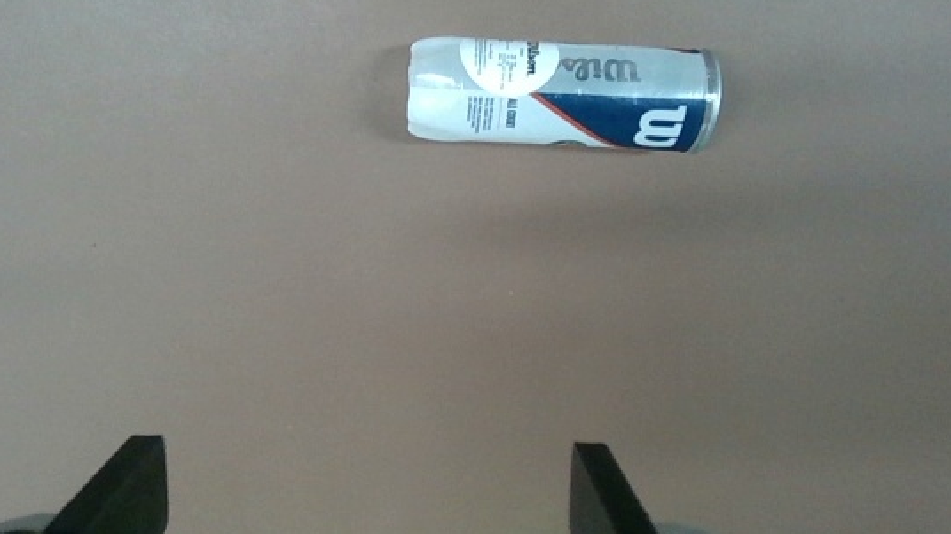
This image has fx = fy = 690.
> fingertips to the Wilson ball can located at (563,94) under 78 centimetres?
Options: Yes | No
Yes
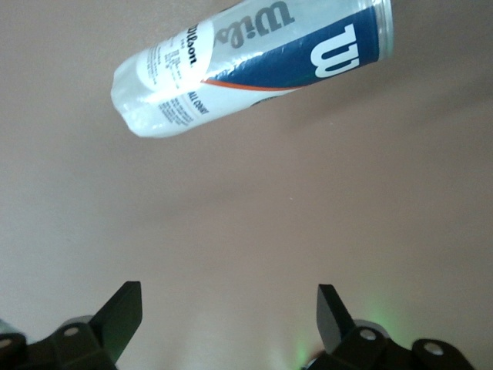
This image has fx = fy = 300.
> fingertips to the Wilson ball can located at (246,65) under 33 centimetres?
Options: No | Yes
Yes
